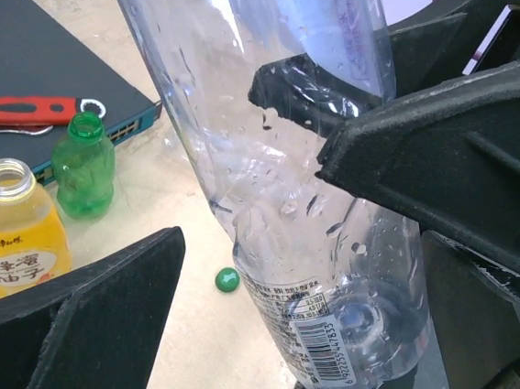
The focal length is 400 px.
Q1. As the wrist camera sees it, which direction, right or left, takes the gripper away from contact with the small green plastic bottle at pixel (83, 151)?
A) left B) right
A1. B

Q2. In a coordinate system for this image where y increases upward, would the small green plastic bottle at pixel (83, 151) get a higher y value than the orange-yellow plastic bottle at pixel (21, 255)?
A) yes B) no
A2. A

